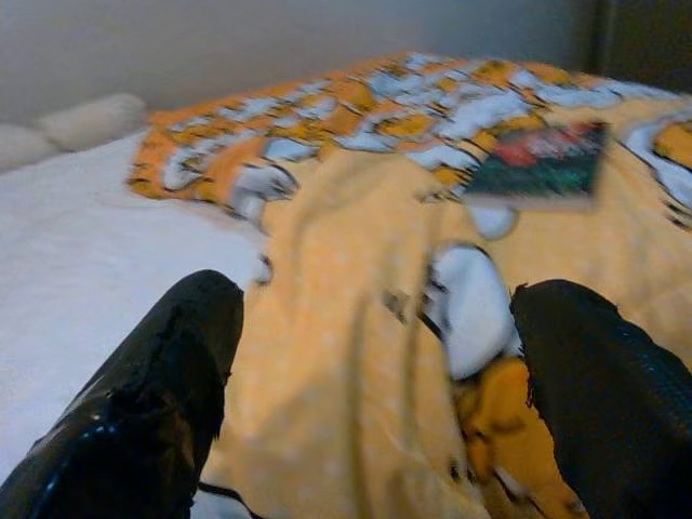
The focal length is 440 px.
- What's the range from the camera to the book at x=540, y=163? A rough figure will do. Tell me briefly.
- Close to 0.51 metres.
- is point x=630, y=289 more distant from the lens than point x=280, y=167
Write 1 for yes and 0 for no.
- 0
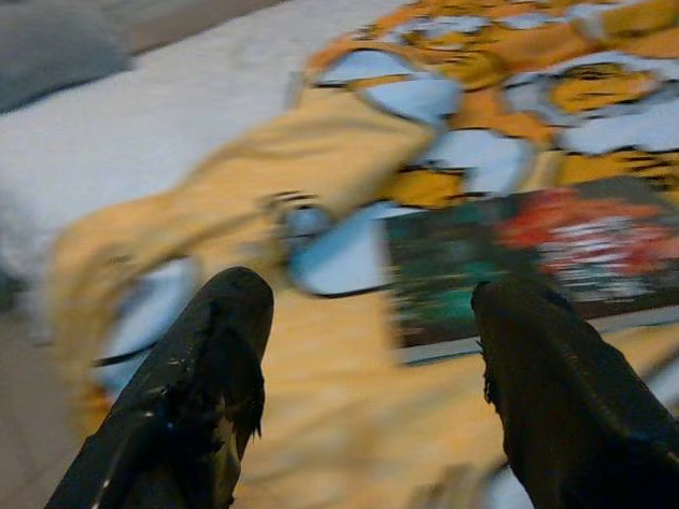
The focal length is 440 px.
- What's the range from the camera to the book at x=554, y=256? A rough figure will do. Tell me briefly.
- Close to 0.28 metres.
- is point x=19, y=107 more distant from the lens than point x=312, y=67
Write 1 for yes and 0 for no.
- 1
